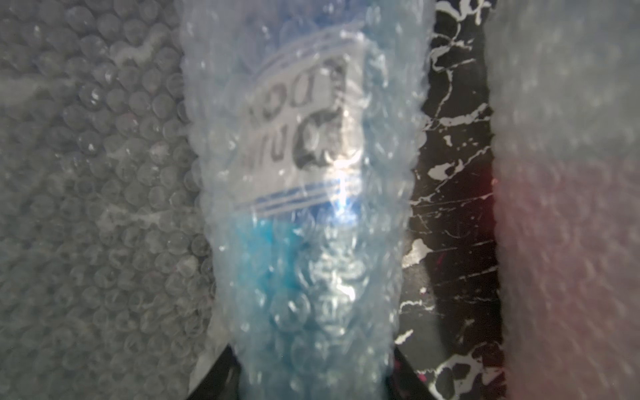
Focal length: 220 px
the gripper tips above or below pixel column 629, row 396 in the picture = Above
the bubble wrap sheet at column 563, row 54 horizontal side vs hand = Right
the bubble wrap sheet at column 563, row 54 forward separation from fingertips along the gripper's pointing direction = 0.6 cm
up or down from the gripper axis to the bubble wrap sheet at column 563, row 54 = Up
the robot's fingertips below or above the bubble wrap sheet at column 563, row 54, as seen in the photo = Below
